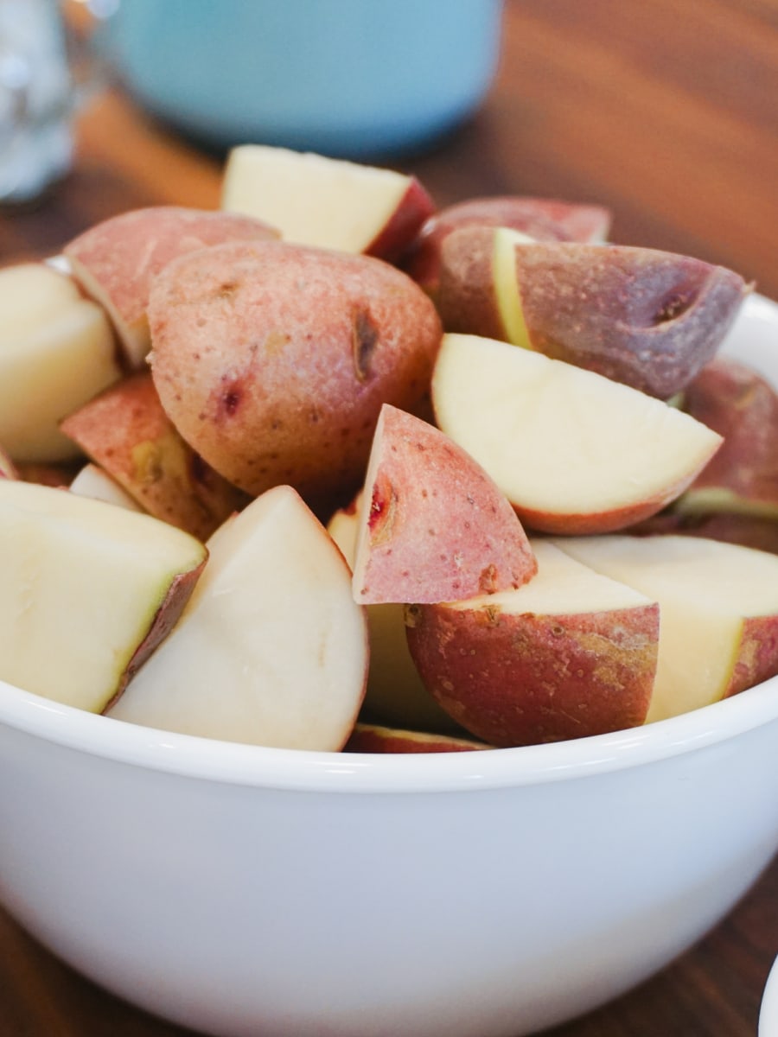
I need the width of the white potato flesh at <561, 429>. 0.025m.
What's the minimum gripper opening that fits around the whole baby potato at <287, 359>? 0.048m.
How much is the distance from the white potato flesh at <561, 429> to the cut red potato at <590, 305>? 0.024m.
